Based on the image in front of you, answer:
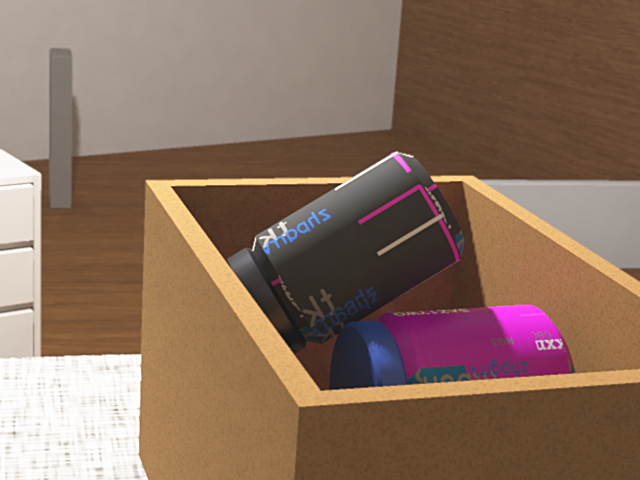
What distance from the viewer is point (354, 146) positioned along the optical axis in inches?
178.12

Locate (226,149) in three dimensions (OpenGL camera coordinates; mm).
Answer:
(-317, 307, -4353)

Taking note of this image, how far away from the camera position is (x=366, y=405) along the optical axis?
45.5 centimetres

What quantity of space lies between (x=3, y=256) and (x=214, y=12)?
246.0cm

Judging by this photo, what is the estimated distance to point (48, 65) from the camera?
3.98 meters

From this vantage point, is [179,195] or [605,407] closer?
[605,407]

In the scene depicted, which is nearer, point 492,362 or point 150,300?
point 492,362

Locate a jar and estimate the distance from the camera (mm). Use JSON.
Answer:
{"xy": [350, 251], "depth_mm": 609}

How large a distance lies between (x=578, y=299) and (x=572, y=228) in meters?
2.72

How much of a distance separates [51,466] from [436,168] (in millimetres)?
3610

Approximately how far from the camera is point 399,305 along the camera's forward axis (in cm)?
77.9

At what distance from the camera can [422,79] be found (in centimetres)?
465.3

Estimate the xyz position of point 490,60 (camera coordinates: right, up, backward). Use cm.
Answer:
(57.7, 60.8, -434.4)

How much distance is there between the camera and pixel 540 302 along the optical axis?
676mm

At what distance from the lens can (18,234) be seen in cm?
193.9

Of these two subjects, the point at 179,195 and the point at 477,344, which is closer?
the point at 477,344

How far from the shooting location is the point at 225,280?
56.8 cm

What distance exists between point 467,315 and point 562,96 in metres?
3.58
